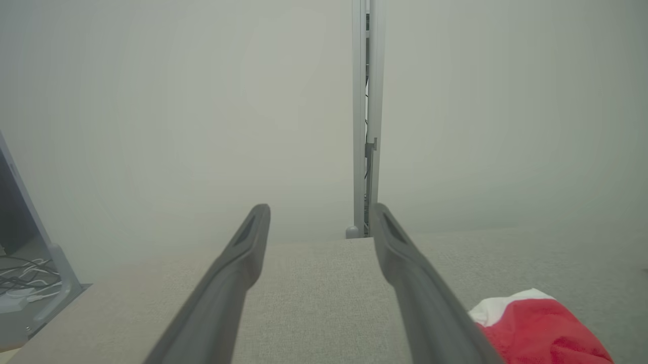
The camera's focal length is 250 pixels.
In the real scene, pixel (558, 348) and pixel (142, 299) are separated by 0.466 m, point to point.
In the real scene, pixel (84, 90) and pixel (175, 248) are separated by 0.463 m, point to point.
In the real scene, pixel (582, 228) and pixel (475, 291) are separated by 0.343 m, point to point.
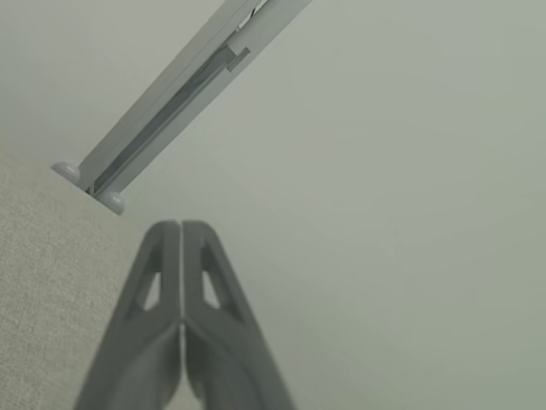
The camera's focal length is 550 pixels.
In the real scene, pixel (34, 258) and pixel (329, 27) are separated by 0.417 m, point to point.
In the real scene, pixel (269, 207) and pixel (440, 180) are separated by 0.202 m, point to point.
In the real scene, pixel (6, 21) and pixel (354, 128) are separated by 0.399 m, point to point.
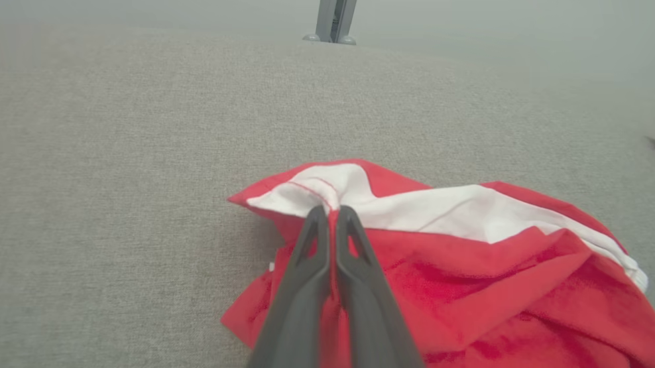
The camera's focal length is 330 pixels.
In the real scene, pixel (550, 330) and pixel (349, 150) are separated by 0.166 m, point to point.
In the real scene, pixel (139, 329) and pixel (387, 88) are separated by 0.278 m, point to point.
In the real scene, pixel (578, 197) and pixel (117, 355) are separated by 0.344 m, point to point.
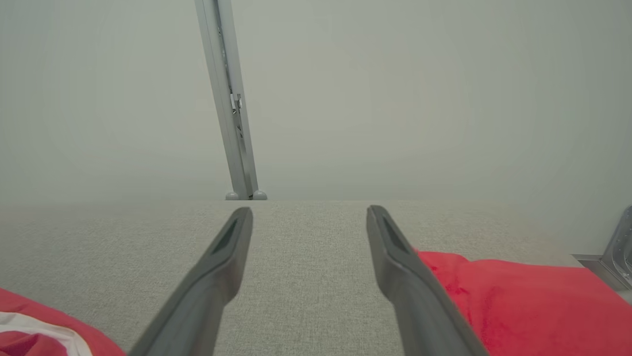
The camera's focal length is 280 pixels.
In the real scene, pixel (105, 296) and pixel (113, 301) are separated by 0.014 m, point to point.
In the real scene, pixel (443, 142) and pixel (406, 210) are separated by 0.308 m, point to point.
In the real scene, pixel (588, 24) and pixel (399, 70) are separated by 0.363 m, point to point.
